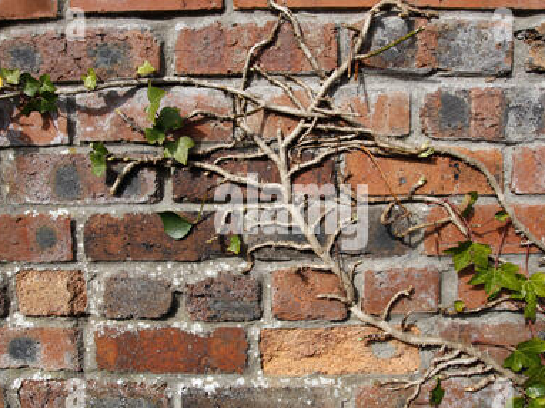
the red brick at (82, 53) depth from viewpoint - 68.6 cm
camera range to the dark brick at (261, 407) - 72.7 cm
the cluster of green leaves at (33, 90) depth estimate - 68.1 cm
